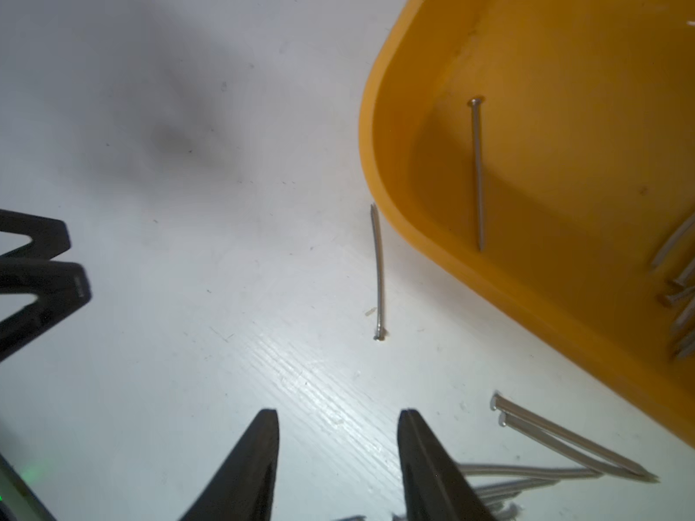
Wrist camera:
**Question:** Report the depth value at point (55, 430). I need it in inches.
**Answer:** Point (55, 430) sits about 9 in away.

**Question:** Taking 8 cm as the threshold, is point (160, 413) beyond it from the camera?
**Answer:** yes

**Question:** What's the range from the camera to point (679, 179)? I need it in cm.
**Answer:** The depth is 14 cm.

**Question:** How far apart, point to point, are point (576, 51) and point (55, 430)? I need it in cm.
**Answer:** Roughly 42 cm.

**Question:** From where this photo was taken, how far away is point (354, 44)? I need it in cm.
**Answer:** 17 cm, roughly.

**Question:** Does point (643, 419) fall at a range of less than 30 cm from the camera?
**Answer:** yes

